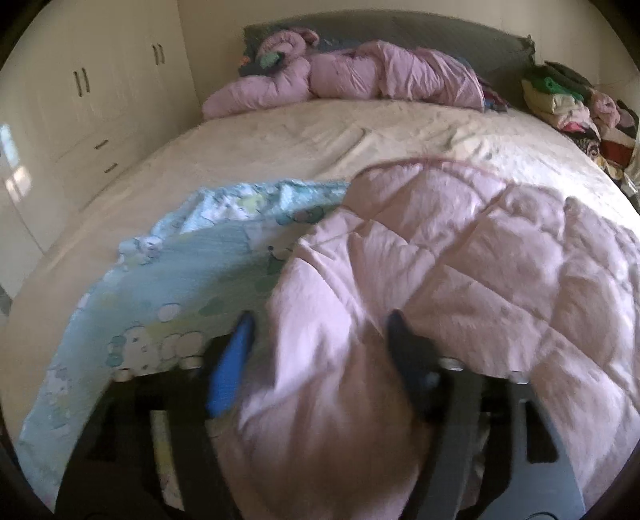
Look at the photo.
Find the light blue cartoon-print sheet and give the pixel.
x=192, y=272
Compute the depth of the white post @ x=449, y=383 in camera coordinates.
not in view
Locate a cream bedspread with one point.
x=320, y=135
Between the surface at x=408, y=333 and the surface at x=419, y=189, what's closest to the camera?
the surface at x=408, y=333
Can you estimate how far the surface at x=378, y=273 is from the surface at x=156, y=357?
approx. 8.5 in
What's the camera depth reading for the crumpled pink duvet @ x=360, y=80?
approx. 33.8 in
From where this photo was taken, how far away is the pink quilted blanket @ x=459, y=256?
approx. 4.7 in
